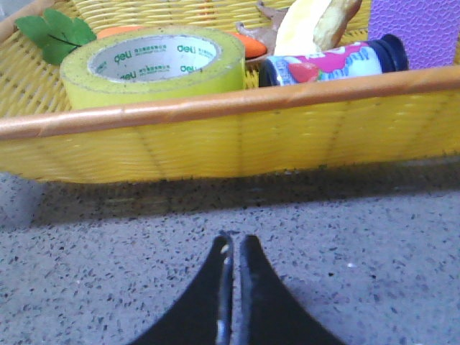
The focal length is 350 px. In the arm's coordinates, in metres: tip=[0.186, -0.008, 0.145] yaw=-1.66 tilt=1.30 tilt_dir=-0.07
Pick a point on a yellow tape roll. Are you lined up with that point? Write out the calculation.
Yellow tape roll: at (155, 62)
Spot straight below the gripper: (247, 339)
Offset right in the picture ≈ -0.052 m
Offset up in the picture ≈ 0.180 m
Picture right, in the arm's axes = (cos(yaw), sin(yaw)) = (cos(-1.66), sin(-1.66)) = (-0.089, -0.996)
Picture up, in the arm's axes = (-sin(yaw), cos(yaw)) = (0.996, -0.089)
Move = offset right * picture right + offset up * picture up = -0.052 * (-0.089, -0.996) + 0.180 * (0.996, -0.089) = (0.184, 0.036) m
New position = tip + move = (0.186, -0.008) + (0.184, 0.036) = (0.370, 0.028) m
Distance to move = sqrt(0.184^2 + 0.036^2) = 0.187 m
Lined up (within 0.02 m)? 0.187 >= 0.02, so no
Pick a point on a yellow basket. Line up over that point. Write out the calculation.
Yellow basket: at (215, 144)
Spot straight below the gripper: (247, 339)
Offset right in the picture ≈ -0.007 m
Offset up in the picture ≈ 0.065 m
Picture right, in the arm's axes = (cos(yaw), sin(yaw)) = (cos(-1.66), sin(-1.66)) = (-0.089, -0.996)
Picture up, in the arm's axes = (-sin(yaw), cos(yaw)) = (0.996, -0.089)
Move = offset right * picture right + offset up * picture up = -0.007 * (-0.089, -0.996) + 0.065 * (0.996, -0.089) = (0.065, 0.001) m
New position = tip + move = (0.186, -0.008) + (0.065, 0.001) = (0.251, -0.007) m
Distance to move = sqrt(0.065^2 + 0.001^2) = 0.065 m
Already lined up (within 0.02 m)? 0.065 >= 0.02, so no
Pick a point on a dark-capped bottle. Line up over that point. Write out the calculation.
Dark-capped bottle: at (330, 62)
Spot straight below the gripper: (247, 339)
Offset right in the picture ≈ 0.060 m
Offset up in the picture ≈ 0.121 m
Picture right, in the arm's axes = (cos(yaw), sin(yaw)) = (cos(-1.66), sin(-1.66)) = (-0.089, -0.996)
Picture up, in the arm's axes = (-sin(yaw), cos(yaw)) = (0.996, -0.089)
Move = offset right * picture right + offset up * picture up = 0.060 * (-0.089, -0.996) + 0.121 * (0.996, -0.089) = (0.115, -0.071) m
New position = tip + move = (0.186, -0.008) + (0.115, -0.071) = (0.301, -0.079) m
Distance to move = sqrt(0.115^2 + (-0.071)^2) = 0.135 m
Already lined up (within 0.02 m)? 0.135 >= 0.02, so no
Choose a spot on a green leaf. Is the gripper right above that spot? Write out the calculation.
Green leaf: at (54, 32)
Spot straight below the gripper: (247, 339)
Offset right in the picture ≈ -0.139 m
Offset up in the picture ≈ 0.228 m
Picture right, in the arm's axes = (cos(yaw), sin(yaw)) = (cos(-1.66), sin(-1.66)) = (-0.089, -0.996)
Picture up, in the arm's axes = (-sin(yaw), cos(yaw)) = (0.996, -0.089)
Move = offset right * picture right + offset up * picture up = -0.139 * (-0.089, -0.996) + 0.228 * (0.996, -0.089) = (0.239, 0.118) m
New position = tip + move = (0.186, -0.008) + (0.239, 0.118) = (0.425, 0.110) m
Distance to move = sqrt(0.239^2 + 0.118^2) = 0.267 m
Lined up (within 0.02 m)? 0.267 >= 0.02, so no
